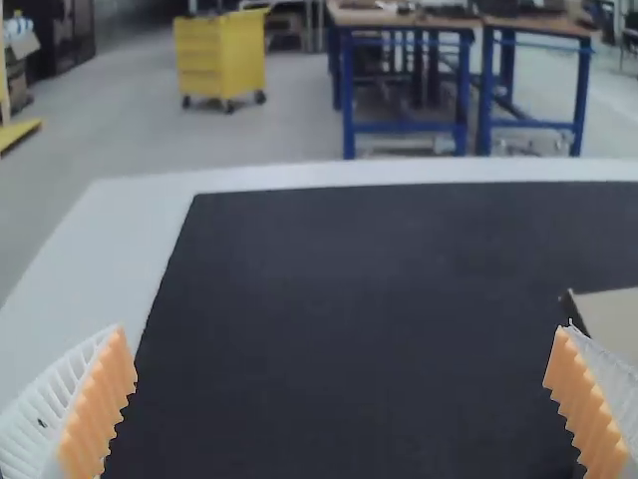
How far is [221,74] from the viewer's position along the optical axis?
484.8 centimetres

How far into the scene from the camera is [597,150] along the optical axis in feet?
12.790

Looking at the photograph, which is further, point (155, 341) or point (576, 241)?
point (576, 241)

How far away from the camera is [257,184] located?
1.014 m

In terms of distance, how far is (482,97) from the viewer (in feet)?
11.546

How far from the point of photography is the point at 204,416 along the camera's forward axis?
1.604 ft

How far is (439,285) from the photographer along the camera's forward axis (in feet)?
2.259

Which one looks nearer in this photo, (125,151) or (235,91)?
(125,151)

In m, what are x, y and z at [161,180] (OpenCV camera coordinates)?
(-0.367, -0.140, 1.053)

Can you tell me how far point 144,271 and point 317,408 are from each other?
1.202 feet

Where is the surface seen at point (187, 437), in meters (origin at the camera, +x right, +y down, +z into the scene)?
(-0.144, 0.173, 0.463)

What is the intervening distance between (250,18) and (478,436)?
5092mm

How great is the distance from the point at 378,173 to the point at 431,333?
51.1cm

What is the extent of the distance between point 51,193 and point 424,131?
2.728 meters

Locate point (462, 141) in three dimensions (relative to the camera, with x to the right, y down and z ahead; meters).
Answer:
(0.831, -0.762, 3.740)

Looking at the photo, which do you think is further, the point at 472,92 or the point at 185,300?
the point at 472,92

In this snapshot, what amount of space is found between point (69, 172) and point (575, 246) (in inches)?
155.28

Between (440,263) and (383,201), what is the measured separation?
8.73 inches

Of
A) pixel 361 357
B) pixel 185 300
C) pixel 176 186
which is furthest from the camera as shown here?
pixel 176 186

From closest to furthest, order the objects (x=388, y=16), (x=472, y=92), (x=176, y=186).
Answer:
1. (x=176, y=186)
2. (x=388, y=16)
3. (x=472, y=92)

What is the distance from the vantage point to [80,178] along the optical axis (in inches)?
143.21

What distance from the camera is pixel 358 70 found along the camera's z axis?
5.123m

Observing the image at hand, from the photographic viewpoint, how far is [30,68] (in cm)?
689.0
